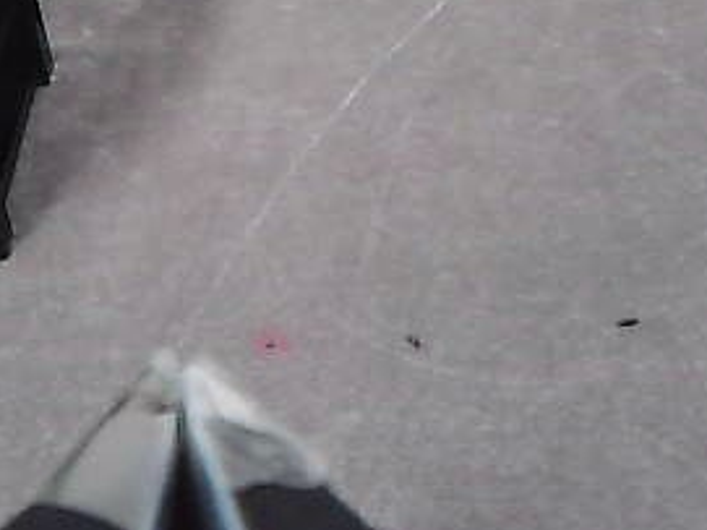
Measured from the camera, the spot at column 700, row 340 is 31 cm away.
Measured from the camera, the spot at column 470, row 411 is 29 cm away.
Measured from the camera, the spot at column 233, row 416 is 12 cm away.
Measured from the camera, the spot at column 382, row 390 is 30 cm away.
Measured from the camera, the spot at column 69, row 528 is 9 cm away.
